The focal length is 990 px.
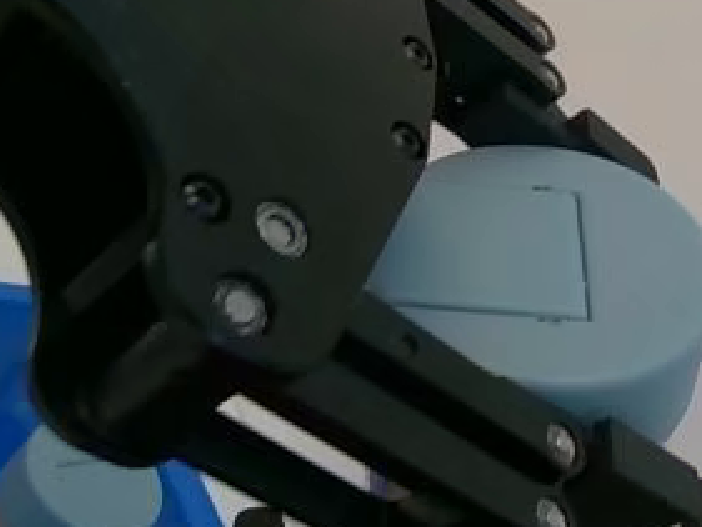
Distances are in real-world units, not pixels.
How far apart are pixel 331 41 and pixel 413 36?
17 millimetres

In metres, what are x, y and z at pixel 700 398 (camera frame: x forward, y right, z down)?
(0.390, 0.142, 0.055)

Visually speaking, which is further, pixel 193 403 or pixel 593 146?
pixel 593 146

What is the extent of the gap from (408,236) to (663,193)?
0.133 feet

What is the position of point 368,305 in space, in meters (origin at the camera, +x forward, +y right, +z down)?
(0.115, 0.002, 0.005)

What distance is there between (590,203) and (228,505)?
402mm

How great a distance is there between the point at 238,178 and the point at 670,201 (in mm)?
70

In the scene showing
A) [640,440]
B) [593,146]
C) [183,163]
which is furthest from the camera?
[593,146]

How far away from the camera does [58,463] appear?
0.335 meters

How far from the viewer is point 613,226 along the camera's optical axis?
0.137 m

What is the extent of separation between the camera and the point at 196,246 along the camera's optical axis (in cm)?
9.7

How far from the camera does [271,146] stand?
10.9cm

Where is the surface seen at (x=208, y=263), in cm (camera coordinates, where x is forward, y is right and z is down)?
(9.8, -1.4, 0.0)

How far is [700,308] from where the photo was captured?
12.7 centimetres

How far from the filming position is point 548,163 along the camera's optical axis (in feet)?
0.501

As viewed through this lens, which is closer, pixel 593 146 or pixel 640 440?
pixel 640 440

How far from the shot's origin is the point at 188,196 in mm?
101

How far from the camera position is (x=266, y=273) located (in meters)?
0.101

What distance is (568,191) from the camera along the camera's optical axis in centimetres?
14.2

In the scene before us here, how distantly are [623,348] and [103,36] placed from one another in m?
0.071

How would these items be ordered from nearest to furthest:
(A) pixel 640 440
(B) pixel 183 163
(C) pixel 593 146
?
(B) pixel 183 163, (A) pixel 640 440, (C) pixel 593 146
